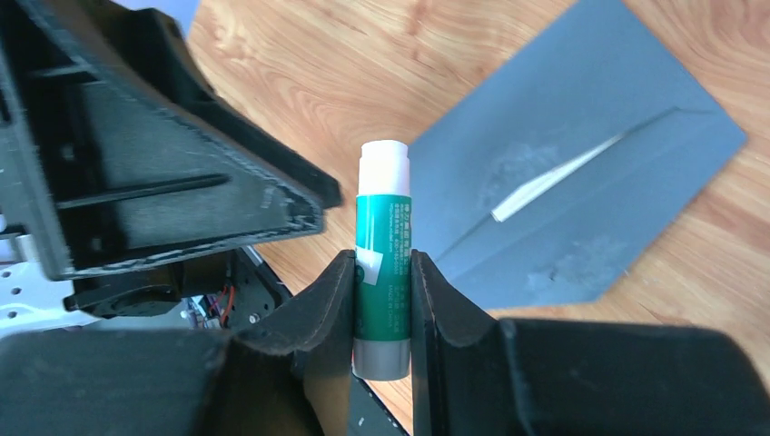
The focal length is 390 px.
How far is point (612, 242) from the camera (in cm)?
23.3
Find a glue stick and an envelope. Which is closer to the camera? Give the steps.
Glue stick: pixel (383, 200), depth: about 12.8 cm
Envelope: pixel (595, 108), depth: about 24.6 cm
Compare the depths: 12.8 < 24.6
Answer: glue stick
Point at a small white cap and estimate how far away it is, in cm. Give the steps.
Location: (380, 358)
Opposite edges: (381, 341), (381, 380)
Size in pixels = 380 - 341 = 39 px
Real size: about 1.2 cm
Depth = focal length * real size / size in pixels = 390 * 1.2 / 39 = 12.0 cm
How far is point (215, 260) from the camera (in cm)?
41.9
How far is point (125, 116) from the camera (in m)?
0.125
